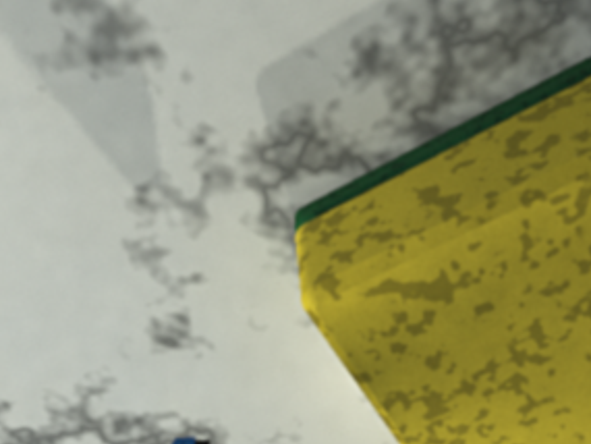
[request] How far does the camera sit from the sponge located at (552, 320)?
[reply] Roughly 90 mm from the viewpoint.
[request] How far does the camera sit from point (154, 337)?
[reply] Roughly 125 mm from the viewpoint.
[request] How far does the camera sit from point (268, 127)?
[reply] Roughly 104 mm from the viewpoint.
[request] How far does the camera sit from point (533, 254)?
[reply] Roughly 84 mm from the viewpoint.
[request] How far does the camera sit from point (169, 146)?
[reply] Roughly 105 mm from the viewpoint.
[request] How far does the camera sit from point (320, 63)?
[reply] Roughly 99 mm from the viewpoint.
